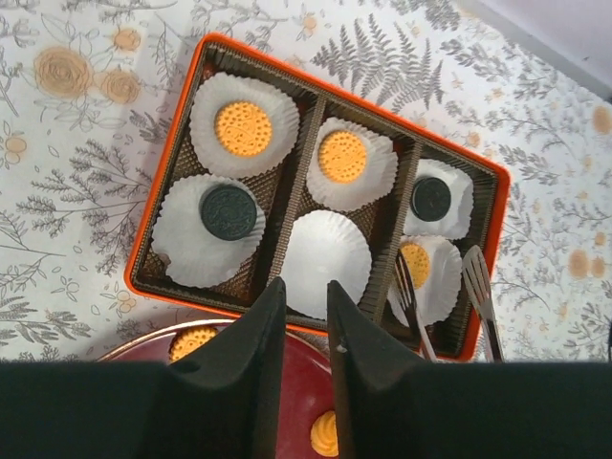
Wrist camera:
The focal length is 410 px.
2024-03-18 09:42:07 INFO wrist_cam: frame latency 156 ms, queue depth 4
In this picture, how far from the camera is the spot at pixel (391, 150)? About 0.397 meters.
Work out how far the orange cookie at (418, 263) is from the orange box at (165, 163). Just about 0.263 meters.
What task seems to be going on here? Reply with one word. Packing
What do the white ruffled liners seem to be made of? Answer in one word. Paper
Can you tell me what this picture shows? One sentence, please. A dark gripper hovers over a divided box with an orange rim holding round orange and black cookies in white liners, with tongs resting in it and a red plate nearby, on a floral tablecloth.
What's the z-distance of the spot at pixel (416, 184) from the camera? The camera is 0.423 meters from the spot at pixel (416, 184).
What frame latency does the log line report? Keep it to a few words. 156 ms
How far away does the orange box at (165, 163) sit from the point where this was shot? 0.293 meters or so.
